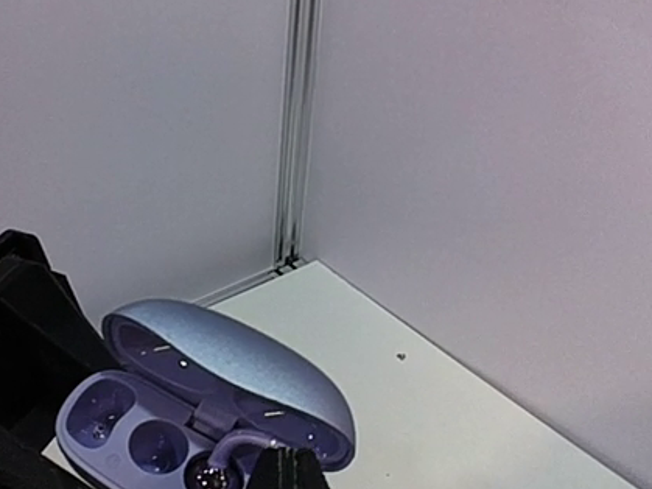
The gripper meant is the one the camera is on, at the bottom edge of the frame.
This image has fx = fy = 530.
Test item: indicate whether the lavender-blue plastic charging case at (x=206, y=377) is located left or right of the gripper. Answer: left
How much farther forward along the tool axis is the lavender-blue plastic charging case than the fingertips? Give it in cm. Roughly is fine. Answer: 2
